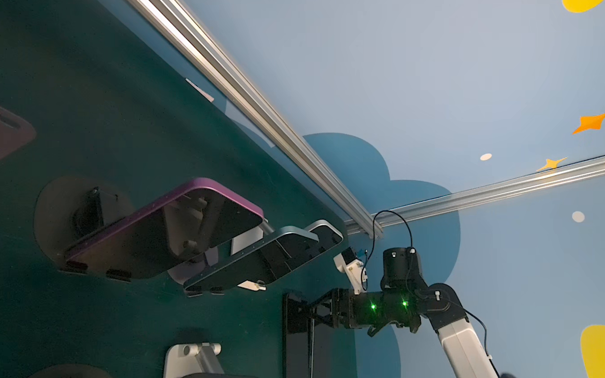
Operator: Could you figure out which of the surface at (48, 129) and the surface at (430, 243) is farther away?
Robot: The surface at (430, 243)
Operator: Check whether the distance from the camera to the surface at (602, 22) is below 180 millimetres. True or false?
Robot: False
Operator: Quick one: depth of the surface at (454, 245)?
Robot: ~763 millimetres
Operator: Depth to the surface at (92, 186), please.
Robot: ~314 millimetres
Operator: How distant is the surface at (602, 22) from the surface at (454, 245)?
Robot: ~528 millimetres
